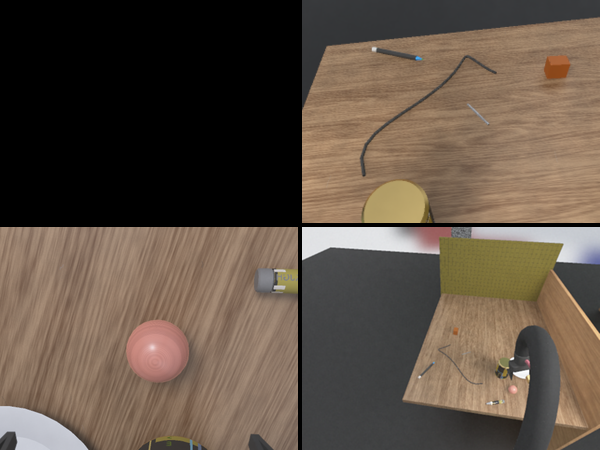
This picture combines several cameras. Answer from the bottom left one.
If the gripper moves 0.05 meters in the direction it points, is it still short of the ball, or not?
yes

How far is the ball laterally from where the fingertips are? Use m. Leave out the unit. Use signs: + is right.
0.015

